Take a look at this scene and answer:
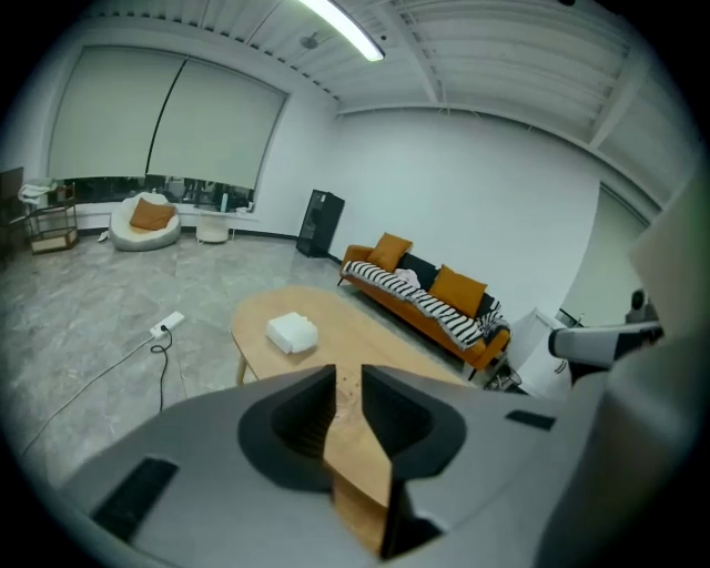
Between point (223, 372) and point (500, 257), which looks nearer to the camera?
point (223, 372)

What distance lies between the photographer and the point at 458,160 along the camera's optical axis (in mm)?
1479

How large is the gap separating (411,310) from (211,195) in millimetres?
3152

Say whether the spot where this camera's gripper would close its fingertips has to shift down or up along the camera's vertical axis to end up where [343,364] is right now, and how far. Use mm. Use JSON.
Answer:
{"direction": "down", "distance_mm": 169}

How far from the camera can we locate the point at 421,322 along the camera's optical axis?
4.379 feet

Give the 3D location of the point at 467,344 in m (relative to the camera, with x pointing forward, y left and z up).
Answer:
(1.089, -0.885, -0.458)

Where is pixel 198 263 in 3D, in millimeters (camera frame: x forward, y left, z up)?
(1318, 1526, 210)

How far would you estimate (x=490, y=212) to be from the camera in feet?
4.56

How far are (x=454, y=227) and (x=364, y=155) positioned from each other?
5.750 ft

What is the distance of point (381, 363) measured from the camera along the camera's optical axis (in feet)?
1.59

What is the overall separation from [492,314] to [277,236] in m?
3.41

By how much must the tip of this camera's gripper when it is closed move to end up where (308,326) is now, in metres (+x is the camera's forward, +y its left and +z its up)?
(0.332, 0.124, -0.062)

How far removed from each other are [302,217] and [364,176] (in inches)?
57.36

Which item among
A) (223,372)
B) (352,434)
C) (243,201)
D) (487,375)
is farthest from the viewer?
(243,201)

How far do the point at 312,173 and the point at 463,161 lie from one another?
8.057ft

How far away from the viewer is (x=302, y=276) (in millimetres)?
1904

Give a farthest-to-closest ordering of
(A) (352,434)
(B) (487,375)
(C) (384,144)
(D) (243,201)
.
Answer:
1. (D) (243,201)
2. (C) (384,144)
3. (B) (487,375)
4. (A) (352,434)

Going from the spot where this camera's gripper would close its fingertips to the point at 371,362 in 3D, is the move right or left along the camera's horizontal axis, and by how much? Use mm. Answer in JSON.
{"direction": "right", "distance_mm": 51}

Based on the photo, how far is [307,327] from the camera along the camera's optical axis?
43.6 cm

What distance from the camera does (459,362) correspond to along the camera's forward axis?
1.35 metres

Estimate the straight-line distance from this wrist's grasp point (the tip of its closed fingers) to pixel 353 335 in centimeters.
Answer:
47.6

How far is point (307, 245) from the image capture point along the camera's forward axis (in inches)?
100.86

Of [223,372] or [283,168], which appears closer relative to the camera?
[223,372]

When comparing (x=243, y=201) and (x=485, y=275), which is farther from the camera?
(x=243, y=201)

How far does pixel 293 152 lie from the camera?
230.6 cm

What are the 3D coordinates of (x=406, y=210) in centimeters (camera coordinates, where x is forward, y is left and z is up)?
(197.0, -70.0, 94.6)

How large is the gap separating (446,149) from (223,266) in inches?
111.88
